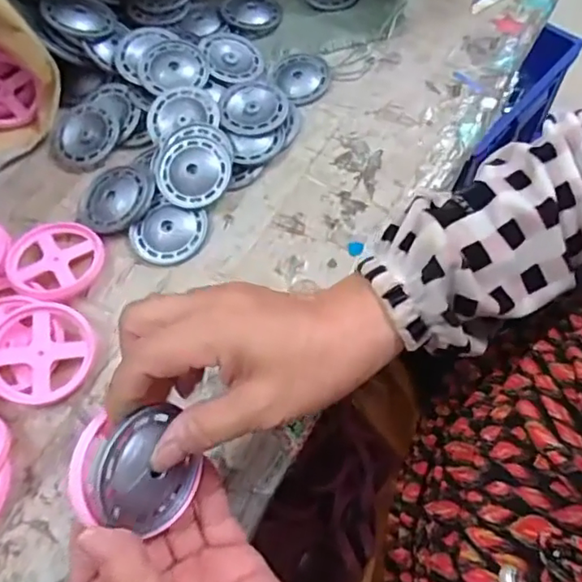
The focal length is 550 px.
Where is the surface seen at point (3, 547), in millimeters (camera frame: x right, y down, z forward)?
(-169, 150, 369)

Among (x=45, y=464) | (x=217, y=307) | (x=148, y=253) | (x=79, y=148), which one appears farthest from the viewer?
(x=79, y=148)

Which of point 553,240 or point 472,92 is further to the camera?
point 472,92

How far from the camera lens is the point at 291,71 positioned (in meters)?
0.481

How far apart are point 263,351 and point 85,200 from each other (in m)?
0.268

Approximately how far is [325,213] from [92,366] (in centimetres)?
19.6

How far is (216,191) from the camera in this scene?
0.428 m

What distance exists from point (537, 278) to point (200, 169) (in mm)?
263

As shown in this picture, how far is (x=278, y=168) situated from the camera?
1.457 ft

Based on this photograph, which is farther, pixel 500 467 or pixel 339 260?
pixel 339 260

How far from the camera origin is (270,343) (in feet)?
0.844

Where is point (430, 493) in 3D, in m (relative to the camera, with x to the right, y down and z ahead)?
(0.085, 0.120, 0.342)

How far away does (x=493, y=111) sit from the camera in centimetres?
44.2

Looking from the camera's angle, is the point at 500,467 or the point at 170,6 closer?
the point at 500,467

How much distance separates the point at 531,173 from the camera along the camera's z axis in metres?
0.291

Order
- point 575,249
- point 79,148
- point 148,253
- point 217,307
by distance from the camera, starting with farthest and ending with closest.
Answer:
point 79,148
point 148,253
point 575,249
point 217,307

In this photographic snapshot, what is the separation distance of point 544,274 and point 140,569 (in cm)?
23.9

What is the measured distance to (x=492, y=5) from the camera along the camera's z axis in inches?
19.31

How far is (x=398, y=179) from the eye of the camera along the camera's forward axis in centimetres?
42.6

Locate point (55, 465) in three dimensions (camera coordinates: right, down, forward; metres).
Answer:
(-0.147, 0.107, 0.382)

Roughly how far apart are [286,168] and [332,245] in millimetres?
81

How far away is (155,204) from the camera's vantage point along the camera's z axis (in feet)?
1.438

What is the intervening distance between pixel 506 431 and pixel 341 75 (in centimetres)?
34.0
